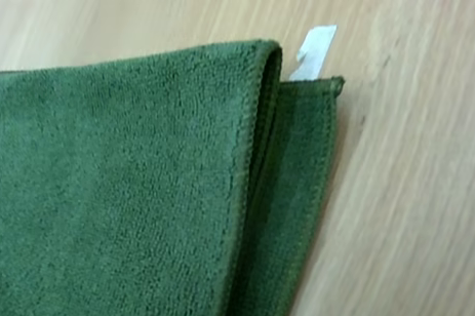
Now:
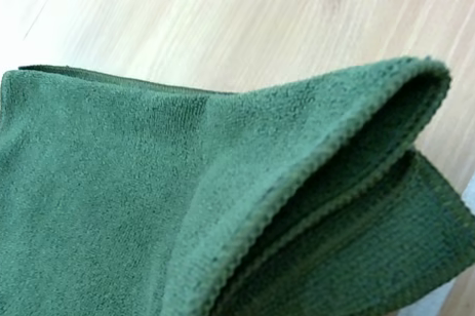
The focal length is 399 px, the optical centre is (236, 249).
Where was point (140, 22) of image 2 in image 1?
[10, 17]
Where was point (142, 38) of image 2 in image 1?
[13, 32]
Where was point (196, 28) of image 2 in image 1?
[57, 13]
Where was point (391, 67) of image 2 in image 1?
moved
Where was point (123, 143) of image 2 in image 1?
out of view
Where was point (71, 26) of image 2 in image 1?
out of view
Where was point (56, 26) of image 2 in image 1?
out of view
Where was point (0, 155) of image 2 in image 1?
out of view
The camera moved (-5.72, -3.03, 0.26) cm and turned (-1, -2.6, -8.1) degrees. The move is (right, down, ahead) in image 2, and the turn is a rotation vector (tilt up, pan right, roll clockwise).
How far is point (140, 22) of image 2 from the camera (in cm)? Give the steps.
Match in image 1: (10, 17)
Lens distortion: small
With the camera's turn undone = (10, 17) rotated by (1, 2.6, 8.1) degrees = (66, -15)
Disparity in x = 66 - 140 = -74 px
Pixels from centre = 66 - 236 = -170 px
Depth = (focal length * move right - pixels from centre * move ahead) / disparity = (399 * (-5.72) - (-170) * 0.26) / (-74) = (-2282.28 - (-44.2)) / (-74) = -2238.08 / (-74) = 30.2 cm
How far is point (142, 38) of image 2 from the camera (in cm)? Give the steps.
Match in image 1: (13, 32)
Lens distortion: small
With the camera's turn undone = (13, 32) rotated by (1, 2.6, 8.1) degrees = (67, 0)
Disparity in x = 67 - 142 = -75 px
Pixels from centre = 67 - 236 = -169 px
Depth = (focal length * move right - pixels from centre * move ahead) / disparity = (399 * (-5.72) - (-169) * 0.26) / (-75) = (-2282.28 - (-43.94)) / (-75) = -2238.34 / (-75) = 29.8 cm
